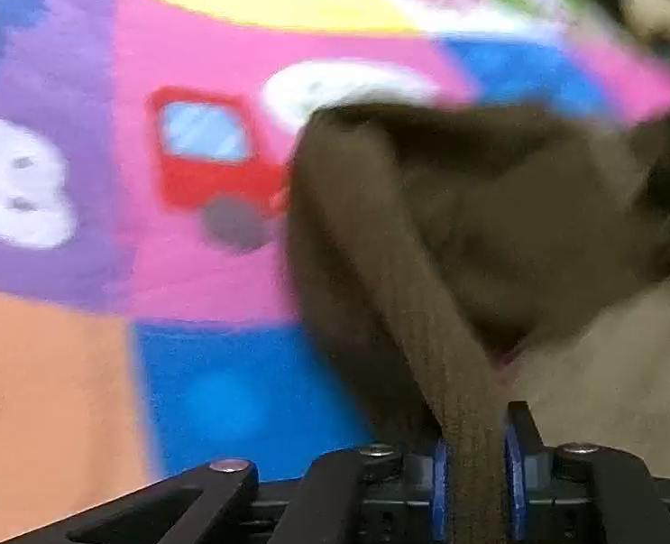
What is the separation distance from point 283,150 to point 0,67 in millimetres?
121

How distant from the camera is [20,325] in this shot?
0.160 m

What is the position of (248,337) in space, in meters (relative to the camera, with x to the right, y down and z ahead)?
(-0.027, 0.020, 0.204)

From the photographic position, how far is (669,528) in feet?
0.231

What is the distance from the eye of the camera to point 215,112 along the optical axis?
0.273 metres

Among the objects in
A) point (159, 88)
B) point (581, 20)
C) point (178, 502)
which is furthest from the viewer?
point (581, 20)

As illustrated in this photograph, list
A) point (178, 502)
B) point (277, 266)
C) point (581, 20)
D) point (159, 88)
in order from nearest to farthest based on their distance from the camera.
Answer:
1. point (178, 502)
2. point (277, 266)
3. point (159, 88)
4. point (581, 20)

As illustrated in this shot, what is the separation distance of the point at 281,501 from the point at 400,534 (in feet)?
0.062

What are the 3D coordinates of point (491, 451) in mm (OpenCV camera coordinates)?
(29, 35, 124)

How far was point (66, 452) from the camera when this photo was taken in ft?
0.481

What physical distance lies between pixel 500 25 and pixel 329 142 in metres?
0.273

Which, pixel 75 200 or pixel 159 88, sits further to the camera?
pixel 159 88

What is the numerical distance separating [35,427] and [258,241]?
0.110 m

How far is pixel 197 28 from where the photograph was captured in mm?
309

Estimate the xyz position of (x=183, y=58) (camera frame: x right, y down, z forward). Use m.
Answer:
(-0.071, -0.095, 0.288)

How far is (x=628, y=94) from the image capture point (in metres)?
0.378

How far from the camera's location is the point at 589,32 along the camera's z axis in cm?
74.5

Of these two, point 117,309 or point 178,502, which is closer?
point 178,502

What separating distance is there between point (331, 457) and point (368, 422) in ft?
0.276

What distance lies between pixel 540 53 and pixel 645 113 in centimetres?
7.5

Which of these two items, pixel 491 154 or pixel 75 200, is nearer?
pixel 75 200

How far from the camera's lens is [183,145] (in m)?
0.250

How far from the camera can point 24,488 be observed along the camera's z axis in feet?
0.436
